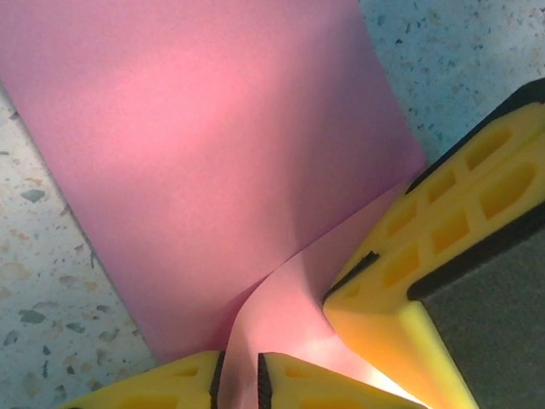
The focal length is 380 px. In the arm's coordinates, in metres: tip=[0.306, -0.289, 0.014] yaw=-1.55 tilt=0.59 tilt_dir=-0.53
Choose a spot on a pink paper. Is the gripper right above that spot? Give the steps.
Pink paper: pixel (209, 133)
Where the gripper would land: (241, 370)
Error right in the picture ~ -0.007 m
Error up in the picture ~ 0.059 m
Picture right, in the arm's axes = (cos(yaw), sin(yaw)) = (cos(-1.55), sin(-1.55)) = (0.021, -1.000)
Picture up, in the arm's axes = (-sin(yaw), cos(yaw)) = (1.000, 0.021)
Move = error right * picture right + error up * picture up = -0.007 * (0.021, -1.000) + 0.059 * (1.000, 0.021) = (0.059, 0.008) m
Target = tip + move = (0.306, -0.289) + (0.059, 0.008) = (0.365, -0.281) m
Length of the move = sqrt(0.059**2 + 0.008**2) = 0.060 m
Lined up (within 0.02 m)? 0.060 >= 0.02, so no
